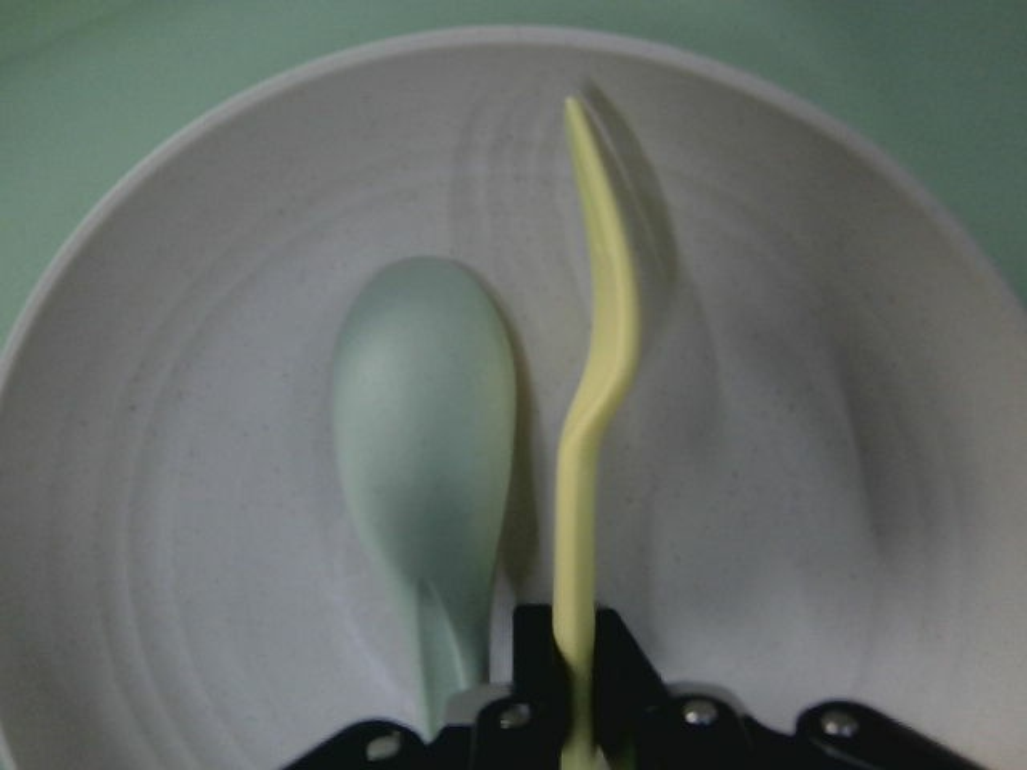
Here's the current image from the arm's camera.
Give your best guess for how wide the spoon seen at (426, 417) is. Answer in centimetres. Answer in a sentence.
Width-wise, the spoon seen at (426, 417) comes in at 3.4 cm.
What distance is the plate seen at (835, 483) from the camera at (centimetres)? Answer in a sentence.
In this image, the depth of the plate seen at (835, 483) is roughly 14.7 cm.
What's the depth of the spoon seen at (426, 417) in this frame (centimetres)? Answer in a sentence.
Relative to the camera, the spoon seen at (426, 417) sits at a depth of 14.6 cm.
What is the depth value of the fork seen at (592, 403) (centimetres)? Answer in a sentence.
The camera is separated from the fork seen at (592, 403) by 14.6 cm.
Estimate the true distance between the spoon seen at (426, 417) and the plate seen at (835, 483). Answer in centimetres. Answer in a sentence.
Taking depth into account, the spoon seen at (426, 417) and the plate seen at (835, 483) are 8.2 cm apart.
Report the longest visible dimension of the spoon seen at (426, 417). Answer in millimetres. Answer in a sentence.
The estimate for the length of the spoon seen at (426, 417) is 97 mm.
